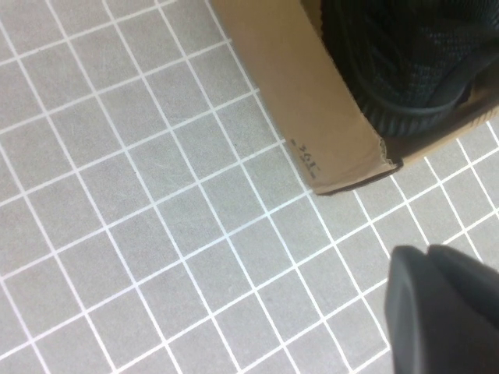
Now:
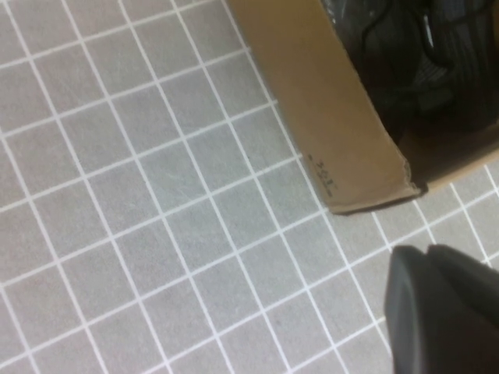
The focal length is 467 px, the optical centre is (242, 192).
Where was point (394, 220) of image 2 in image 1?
[374, 198]
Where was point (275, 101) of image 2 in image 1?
[257, 90]
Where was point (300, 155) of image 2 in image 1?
[283, 140]
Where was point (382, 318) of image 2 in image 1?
[368, 291]
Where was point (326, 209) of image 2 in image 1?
[310, 191]
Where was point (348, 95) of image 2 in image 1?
[325, 79]
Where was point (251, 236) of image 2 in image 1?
[240, 220]
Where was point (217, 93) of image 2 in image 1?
[201, 84]
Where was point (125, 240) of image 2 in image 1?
[119, 229]
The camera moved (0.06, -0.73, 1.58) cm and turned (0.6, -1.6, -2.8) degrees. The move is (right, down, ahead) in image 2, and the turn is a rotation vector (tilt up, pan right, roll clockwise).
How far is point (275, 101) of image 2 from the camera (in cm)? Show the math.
Match in image 1: (257, 90)
Lens distortion: small
Corrected for the turn = (257, 90) rotated by (-0.6, 1.6, 2.8) degrees = (275, 96)
Shift in y = 96 - 101 = -5 px, too small to triangulate
Depth by eye ~ 37.9 cm
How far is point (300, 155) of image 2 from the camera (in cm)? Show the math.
Match in image 1: (283, 140)
Lens distortion: small
Corrected for the turn = (283, 140) rotated by (-0.6, 1.6, 2.8) degrees = (299, 147)
Shift in y = 147 - 155 = -8 px, too small to triangulate
Depth by eye ~ 37.6 cm
